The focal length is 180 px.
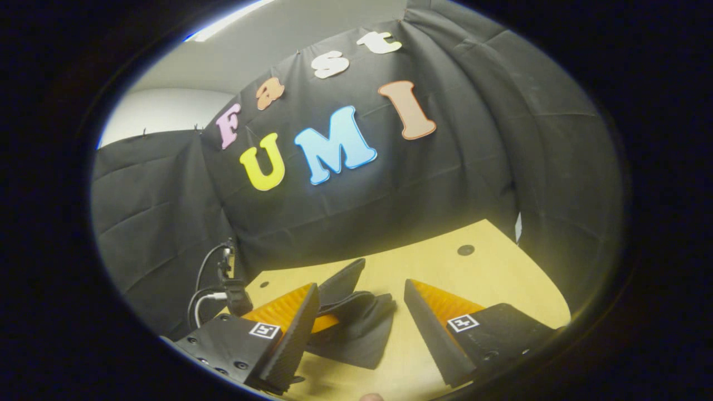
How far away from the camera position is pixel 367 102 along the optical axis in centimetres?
63.3

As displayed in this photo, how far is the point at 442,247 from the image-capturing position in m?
0.526

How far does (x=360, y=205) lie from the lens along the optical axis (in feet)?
2.487

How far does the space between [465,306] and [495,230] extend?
53.4cm

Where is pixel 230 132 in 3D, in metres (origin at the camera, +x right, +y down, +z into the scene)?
(-0.850, -0.552, 0.881)

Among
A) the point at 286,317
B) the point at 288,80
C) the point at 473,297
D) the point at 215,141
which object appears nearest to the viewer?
the point at 286,317

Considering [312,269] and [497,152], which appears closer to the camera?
[497,152]

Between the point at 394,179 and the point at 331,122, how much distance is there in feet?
1.279

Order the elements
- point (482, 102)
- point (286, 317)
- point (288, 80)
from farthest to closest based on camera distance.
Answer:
1. point (288, 80)
2. point (482, 102)
3. point (286, 317)

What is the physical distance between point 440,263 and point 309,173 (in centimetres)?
66.8

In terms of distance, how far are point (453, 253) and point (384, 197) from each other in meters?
0.376

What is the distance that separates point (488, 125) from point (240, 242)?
65.06 inches

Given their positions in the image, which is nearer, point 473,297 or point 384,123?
point 473,297

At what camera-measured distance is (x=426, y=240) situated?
0.606 meters

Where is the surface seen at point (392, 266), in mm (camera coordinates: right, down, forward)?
(117, 227, 541)

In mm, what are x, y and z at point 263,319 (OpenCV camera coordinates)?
(-58, 81, 77)

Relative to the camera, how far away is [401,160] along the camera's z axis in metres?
0.674

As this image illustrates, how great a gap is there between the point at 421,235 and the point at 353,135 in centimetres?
56.3

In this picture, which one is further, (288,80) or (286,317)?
(288,80)

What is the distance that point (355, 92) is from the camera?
24.93 inches

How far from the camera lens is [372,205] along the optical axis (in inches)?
29.36

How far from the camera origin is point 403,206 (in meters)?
0.722

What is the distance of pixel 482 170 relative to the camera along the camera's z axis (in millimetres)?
590
